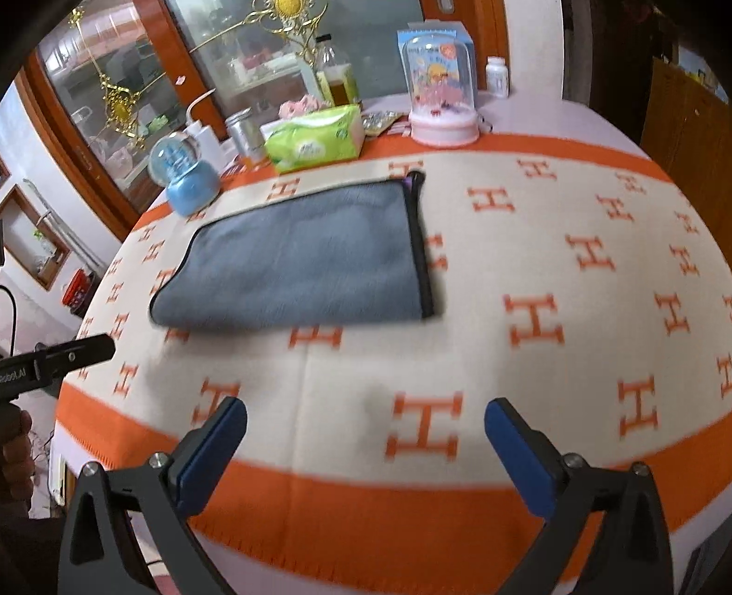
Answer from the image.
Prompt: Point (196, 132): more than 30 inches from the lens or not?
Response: nope

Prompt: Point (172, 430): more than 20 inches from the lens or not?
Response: nope

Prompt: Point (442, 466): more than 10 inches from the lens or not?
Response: nope

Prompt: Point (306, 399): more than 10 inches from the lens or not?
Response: nope

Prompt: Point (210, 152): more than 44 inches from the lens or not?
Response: nope

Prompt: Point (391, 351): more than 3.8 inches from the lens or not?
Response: yep

